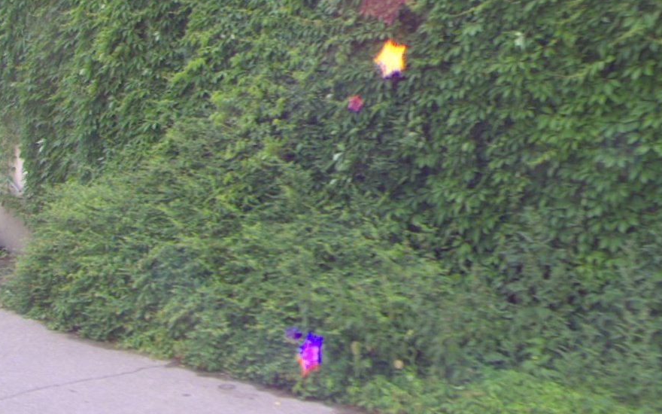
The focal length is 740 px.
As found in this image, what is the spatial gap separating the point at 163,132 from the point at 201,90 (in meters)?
0.67

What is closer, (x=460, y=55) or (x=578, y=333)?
(x=578, y=333)

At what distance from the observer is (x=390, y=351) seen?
17.1 ft

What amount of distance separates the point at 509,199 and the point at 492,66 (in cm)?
104

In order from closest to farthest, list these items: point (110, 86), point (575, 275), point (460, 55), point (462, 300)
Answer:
1. point (462, 300)
2. point (575, 275)
3. point (460, 55)
4. point (110, 86)

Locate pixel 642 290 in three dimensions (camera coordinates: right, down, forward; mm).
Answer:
(2187, 567, 5240)

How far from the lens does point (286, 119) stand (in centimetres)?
727

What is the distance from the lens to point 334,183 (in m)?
6.64

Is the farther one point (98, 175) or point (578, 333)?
point (98, 175)

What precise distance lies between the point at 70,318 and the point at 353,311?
2.76 meters

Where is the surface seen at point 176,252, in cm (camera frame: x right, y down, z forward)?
(-132, 37, 631)

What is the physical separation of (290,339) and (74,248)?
2614 millimetres

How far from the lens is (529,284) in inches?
221

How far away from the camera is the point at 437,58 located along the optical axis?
20.7ft

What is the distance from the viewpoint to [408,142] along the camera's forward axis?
627cm

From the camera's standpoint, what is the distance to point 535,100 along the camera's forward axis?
19.1 feet

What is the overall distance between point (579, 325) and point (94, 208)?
456 cm

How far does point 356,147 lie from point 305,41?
1.29 metres

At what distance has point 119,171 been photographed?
810cm

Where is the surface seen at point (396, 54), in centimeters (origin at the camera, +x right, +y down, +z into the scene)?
(57, -128, 656)

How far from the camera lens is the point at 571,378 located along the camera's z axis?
16.4 feet

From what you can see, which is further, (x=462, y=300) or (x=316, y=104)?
(x=316, y=104)

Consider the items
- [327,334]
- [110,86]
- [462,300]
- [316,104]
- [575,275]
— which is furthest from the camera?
[110,86]
